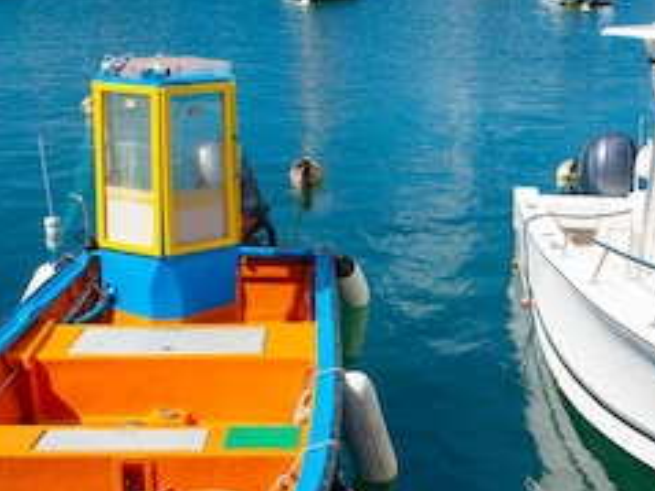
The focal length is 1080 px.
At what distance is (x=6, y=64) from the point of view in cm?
3624

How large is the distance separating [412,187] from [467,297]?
21.1ft

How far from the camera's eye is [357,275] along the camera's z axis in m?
13.3

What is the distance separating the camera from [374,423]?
29.8 ft

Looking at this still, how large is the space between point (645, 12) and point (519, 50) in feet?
61.9

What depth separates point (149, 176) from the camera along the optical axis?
9.85 metres

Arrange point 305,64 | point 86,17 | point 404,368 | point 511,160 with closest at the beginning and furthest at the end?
point 404,368
point 511,160
point 305,64
point 86,17

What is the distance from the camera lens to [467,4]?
5893cm

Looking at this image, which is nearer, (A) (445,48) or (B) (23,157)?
(B) (23,157)

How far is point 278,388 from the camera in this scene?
8.58m

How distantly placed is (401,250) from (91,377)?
351 inches

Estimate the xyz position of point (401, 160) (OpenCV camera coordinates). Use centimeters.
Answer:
(160, -179, 2325)

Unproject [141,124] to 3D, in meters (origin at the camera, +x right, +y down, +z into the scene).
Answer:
(-1.59, -1.03, 9.82)

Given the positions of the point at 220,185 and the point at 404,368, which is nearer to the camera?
the point at 220,185

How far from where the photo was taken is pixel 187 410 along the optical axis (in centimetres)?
863

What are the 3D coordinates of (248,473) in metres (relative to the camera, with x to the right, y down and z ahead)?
(-0.52, 1.52, 7.22)

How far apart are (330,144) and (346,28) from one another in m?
22.3

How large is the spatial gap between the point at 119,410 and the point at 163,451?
1622 millimetres

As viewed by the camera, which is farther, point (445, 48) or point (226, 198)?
point (445, 48)

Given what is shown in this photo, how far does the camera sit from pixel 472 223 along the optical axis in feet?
60.8

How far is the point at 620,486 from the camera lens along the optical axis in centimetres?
968

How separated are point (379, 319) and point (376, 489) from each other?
4.60 meters

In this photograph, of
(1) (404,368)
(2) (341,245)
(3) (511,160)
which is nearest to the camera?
(1) (404,368)
